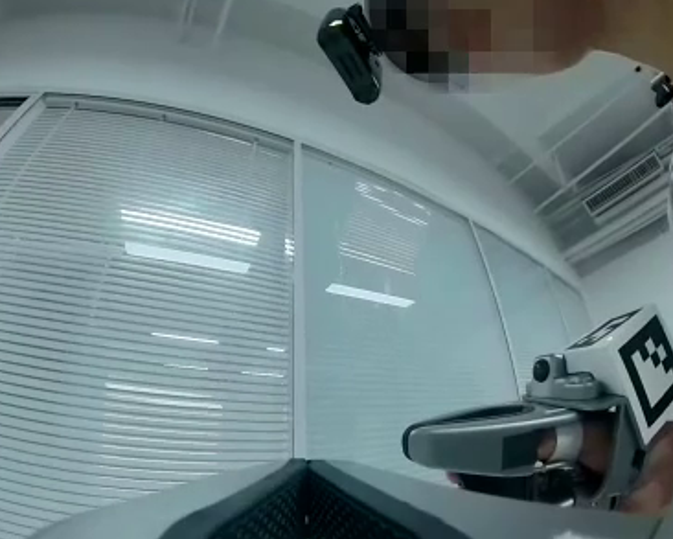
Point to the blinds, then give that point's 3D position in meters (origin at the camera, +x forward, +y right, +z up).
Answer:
[131,341], at (0.515, -0.468, -0.148)

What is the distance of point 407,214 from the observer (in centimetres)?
129.6

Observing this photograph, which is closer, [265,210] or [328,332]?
[328,332]

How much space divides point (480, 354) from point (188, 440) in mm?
1112

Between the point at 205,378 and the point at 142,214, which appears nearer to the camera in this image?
the point at 205,378

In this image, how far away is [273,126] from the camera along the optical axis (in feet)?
3.775

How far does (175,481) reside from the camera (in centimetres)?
40.6

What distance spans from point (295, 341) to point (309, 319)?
3.26 inches

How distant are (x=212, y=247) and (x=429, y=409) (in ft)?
2.737

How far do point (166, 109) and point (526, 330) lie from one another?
2.005m

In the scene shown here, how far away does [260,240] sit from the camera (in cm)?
83.8

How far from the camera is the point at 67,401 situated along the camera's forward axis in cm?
37.4

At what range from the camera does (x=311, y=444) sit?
57.9cm

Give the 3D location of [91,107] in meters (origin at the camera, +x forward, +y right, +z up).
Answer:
(0.797, -0.905, 0.691)

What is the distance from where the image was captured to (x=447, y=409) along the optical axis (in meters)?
0.845

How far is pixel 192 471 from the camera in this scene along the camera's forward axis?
433 mm

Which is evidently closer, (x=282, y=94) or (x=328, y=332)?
(x=328, y=332)

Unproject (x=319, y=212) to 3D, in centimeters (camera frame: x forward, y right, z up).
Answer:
(101.1, -6.0, 20.6)
